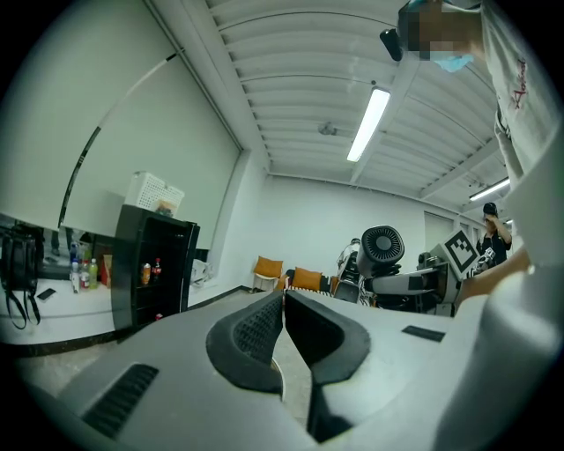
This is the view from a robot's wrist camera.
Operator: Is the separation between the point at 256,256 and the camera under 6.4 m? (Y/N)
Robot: Y.
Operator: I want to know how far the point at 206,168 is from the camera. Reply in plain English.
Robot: The distance between the camera and the point at 206,168 comes out to 1.48 m.
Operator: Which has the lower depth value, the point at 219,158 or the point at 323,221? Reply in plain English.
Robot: Of the point at 219,158 and the point at 323,221, the shallower in depth is the point at 219,158.
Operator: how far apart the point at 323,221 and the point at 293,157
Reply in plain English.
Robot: The distance from the point at 323,221 to the point at 293,157 is 1.50 m.
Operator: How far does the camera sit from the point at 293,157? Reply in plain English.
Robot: From where the picture was taken, the point at 293,157 is about 2.63 m away.
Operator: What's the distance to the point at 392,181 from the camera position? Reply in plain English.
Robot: Relative to the camera, the point at 392,181 sits at a depth of 2.48 m.
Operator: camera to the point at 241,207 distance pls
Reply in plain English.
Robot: Seen from the camera, the point at 241,207 lies at a depth of 2.17 m.
